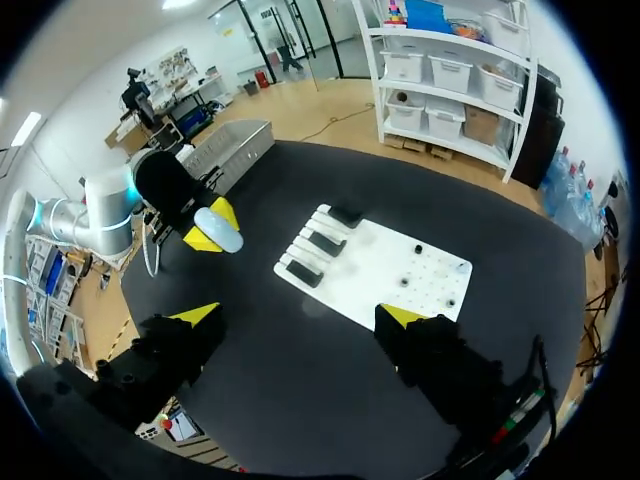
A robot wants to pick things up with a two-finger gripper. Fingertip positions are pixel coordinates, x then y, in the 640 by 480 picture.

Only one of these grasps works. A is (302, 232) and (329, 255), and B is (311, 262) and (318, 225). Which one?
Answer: B

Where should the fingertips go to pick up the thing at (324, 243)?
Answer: [[322, 258], [334, 238]]

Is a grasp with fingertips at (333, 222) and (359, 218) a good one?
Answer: No

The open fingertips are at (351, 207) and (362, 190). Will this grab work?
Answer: No

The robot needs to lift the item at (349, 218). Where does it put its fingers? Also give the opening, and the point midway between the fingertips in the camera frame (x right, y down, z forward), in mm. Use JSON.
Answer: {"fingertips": [[338, 236], [356, 206]], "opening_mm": 68, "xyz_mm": [70, -21, 359]}

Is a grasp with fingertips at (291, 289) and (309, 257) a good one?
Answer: Yes

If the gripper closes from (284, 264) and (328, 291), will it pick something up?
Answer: Yes

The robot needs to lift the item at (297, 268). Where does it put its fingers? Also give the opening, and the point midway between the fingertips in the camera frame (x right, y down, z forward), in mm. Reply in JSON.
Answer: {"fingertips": [[299, 288], [312, 265]], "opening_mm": 42, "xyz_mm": [-2, 67, 327]}

